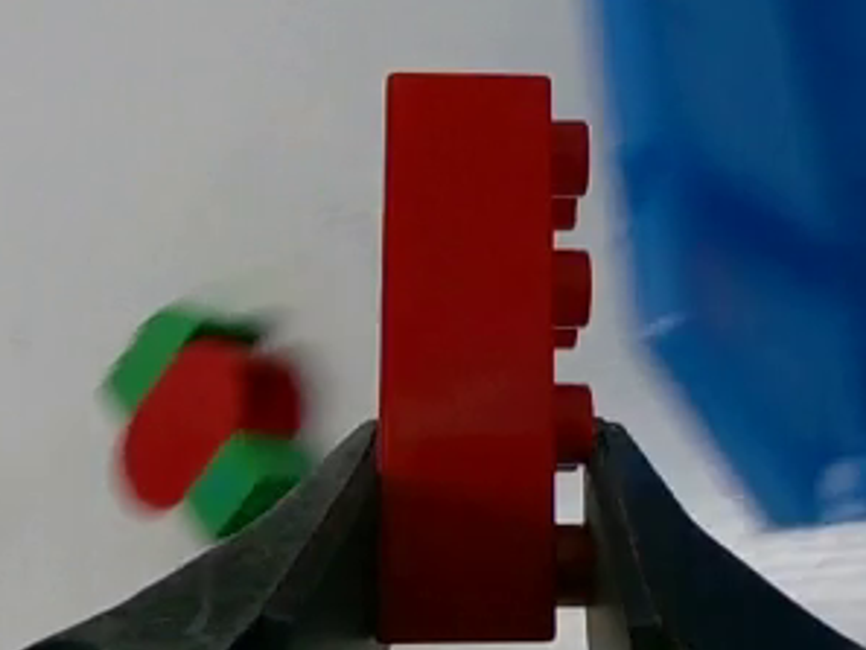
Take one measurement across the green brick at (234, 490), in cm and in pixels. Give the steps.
Real size ≈ 3.7 cm
Endpoints: (201, 524), (285, 440)
Size in pixels = √((285 − 201)² + (524 − 440)²) = 119 px
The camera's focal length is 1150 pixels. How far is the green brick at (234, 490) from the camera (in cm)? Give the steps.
Distance = focal length × real size / size in pixels = 1150 × 3.7 / 119 = 35.8 cm
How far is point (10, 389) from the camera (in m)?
0.469
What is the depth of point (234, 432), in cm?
36.3
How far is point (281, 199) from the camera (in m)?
0.411
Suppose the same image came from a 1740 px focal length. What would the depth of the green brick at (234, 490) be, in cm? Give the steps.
Distance = focal length × real size / size in pixels = 1740 × 3.7 / 119 = 54.1 cm
